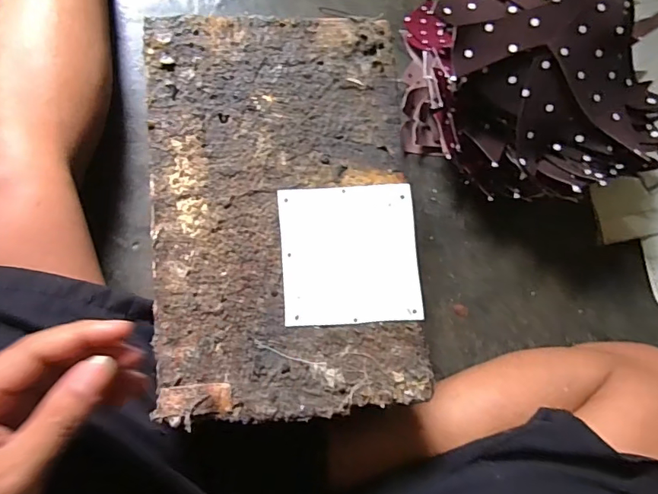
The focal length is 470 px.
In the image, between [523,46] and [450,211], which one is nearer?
[523,46]

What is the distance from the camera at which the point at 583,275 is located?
57.8cm

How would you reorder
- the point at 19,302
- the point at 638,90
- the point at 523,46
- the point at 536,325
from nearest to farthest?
the point at 19,302 < the point at 523,46 < the point at 638,90 < the point at 536,325

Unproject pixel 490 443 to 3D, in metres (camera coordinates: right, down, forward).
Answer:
(0.133, 0.165, 0.426)

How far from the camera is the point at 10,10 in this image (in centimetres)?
39.8

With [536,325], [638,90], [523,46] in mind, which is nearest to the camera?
[523,46]

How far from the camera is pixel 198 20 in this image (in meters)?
0.351

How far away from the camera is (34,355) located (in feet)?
0.746

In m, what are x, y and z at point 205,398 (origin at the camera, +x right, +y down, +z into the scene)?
(-0.088, 0.105, 0.326)

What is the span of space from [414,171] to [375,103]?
19.7 centimetres

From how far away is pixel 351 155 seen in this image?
0.362 meters

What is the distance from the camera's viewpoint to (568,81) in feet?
1.418

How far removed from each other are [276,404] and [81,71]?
34.5cm

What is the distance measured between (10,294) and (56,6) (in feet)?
0.909

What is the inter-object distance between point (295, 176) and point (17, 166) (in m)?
0.227

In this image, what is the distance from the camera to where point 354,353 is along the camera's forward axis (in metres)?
0.348

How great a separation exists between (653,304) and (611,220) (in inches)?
4.14

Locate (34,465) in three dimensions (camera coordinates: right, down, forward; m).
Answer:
(-0.140, 0.103, 0.214)

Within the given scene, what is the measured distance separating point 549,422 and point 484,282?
0.569 feet

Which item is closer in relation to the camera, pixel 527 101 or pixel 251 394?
pixel 251 394

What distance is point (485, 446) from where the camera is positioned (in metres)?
0.426

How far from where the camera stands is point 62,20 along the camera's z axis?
40.6cm

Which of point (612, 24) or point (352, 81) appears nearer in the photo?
point (352, 81)
